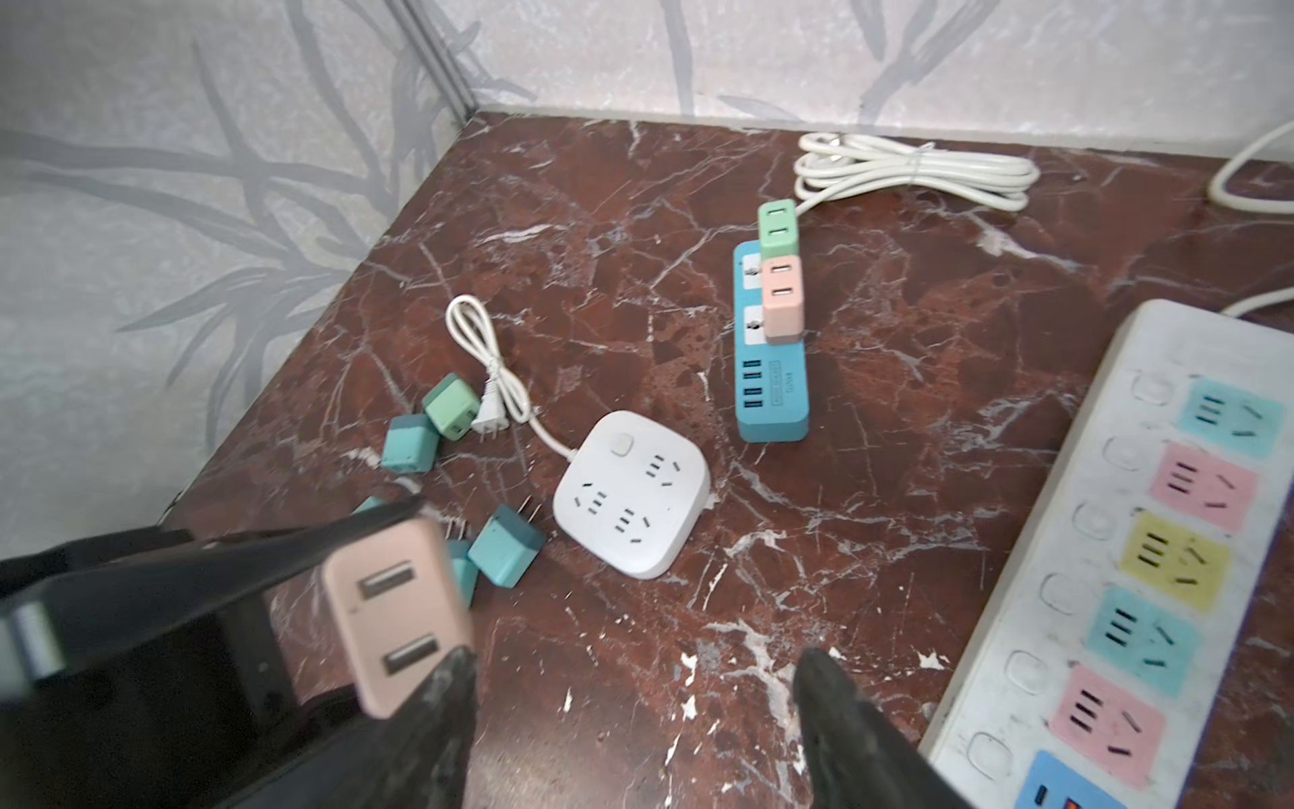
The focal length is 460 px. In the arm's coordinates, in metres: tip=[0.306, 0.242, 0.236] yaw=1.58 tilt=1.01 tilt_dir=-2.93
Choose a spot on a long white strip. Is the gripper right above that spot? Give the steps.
Long white strip: pixel (1148, 560)
Going straight down, the gripper lands at: (740, 673)
Gap right in the picture: about 0.210 m
Gap up in the picture: about 0.044 m
Picture right, in the arm's axes = (cos(yaw), sin(yaw)) = (cos(1.58), sin(1.58)) = (-0.009, 1.000)
Picture up, in the arm's axes = (-sin(yaw), cos(yaw)) = (-1.000, -0.009)
Move = gap right * picture right + gap up * picture up = 0.210 * (-0.009, 1.000) + 0.044 * (-1.000, -0.009) = (-0.046, 0.210) m
Target = tip + move = (0.306, 0.242) + (-0.046, 0.210) = (0.260, 0.452) m
Length of the move = sqrt((-0.046)^2 + 0.210^2) = 0.215 m
Lined up (within 0.02 m)? 0.215 >= 0.02, so no
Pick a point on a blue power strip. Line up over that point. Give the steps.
Blue power strip: pixel (770, 378)
Going straight down, the gripper lands at: (740, 673)
Gap right in the picture: about 0.047 m
Gap up in the picture: about 0.175 m
Picture right, in the arm's axes = (cos(yaw), sin(yaw)) = (cos(1.58), sin(1.58)) = (-0.009, 1.000)
Picture up, in the arm's axes = (-sin(yaw), cos(yaw)) = (-1.000, -0.009)
Move = gap right * picture right + gap up * picture up = 0.047 * (-0.009, 1.000) + 0.175 * (-1.000, -0.009) = (-0.175, 0.045) m
Target = tip + move = (0.306, 0.242) + (-0.175, 0.045) = (0.131, 0.287) m
Length of the move = sqrt((-0.175)^2 + 0.045^2) = 0.181 m
Lined up before moving (within 0.02 m)? 0.181 >= 0.02, so no
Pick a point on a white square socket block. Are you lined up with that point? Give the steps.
White square socket block: pixel (631, 491)
Going straight down, the gripper lands at: (740, 673)
Gap right in the picture: about -0.060 m
Gap up in the picture: about 0.109 m
Picture right, in the arm's axes = (cos(yaw), sin(yaw)) = (cos(1.58), sin(1.58)) = (-0.009, 1.000)
Picture up, in the arm's axes = (-sin(yaw), cos(yaw)) = (-1.000, -0.009)
Move = gap right * picture right + gap up * picture up = -0.060 * (-0.009, 1.000) + 0.109 * (-1.000, -0.009) = (-0.108, -0.061) m
Target = tip + move = (0.306, 0.242) + (-0.108, -0.061) = (0.198, 0.181) m
Length of the move = sqrt((-0.108)^2 + (-0.061)^2) = 0.124 m
Lined up (within 0.02 m)? 0.124 >= 0.02, so no
